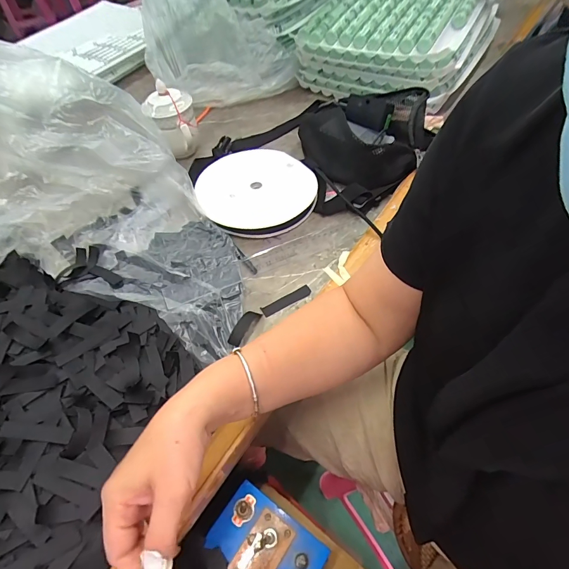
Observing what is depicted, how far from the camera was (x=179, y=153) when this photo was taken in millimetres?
654

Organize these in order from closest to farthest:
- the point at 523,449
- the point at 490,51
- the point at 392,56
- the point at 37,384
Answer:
the point at 523,449, the point at 37,384, the point at 392,56, the point at 490,51

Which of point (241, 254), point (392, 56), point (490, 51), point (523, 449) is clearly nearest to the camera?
point (523, 449)

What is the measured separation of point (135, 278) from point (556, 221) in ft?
1.502

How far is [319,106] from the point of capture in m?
0.711

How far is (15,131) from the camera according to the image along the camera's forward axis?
1.687ft

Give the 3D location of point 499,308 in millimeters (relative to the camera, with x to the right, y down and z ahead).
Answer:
(138, 16, 229)

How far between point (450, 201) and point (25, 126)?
59.5cm

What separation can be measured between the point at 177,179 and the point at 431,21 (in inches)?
23.76

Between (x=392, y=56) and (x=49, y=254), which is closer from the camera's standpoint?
(x=49, y=254)

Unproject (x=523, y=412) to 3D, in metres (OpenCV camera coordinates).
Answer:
(0.139, 0.075, 0.208)

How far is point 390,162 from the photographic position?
1.861 ft

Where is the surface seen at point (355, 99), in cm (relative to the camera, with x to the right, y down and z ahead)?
(13.0, -33.8, 65.4)

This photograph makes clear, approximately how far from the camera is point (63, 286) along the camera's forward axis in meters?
0.498

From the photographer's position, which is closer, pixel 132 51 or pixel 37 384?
pixel 37 384

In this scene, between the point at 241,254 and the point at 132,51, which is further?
the point at 132,51

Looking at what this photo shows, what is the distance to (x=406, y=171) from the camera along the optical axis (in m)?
0.566

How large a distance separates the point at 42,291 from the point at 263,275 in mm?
290

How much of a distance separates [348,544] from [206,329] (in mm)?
724

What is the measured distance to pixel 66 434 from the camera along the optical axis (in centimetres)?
36.8

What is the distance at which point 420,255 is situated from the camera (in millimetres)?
287

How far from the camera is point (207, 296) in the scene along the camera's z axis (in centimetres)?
46.3

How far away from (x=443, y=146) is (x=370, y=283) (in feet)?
0.432
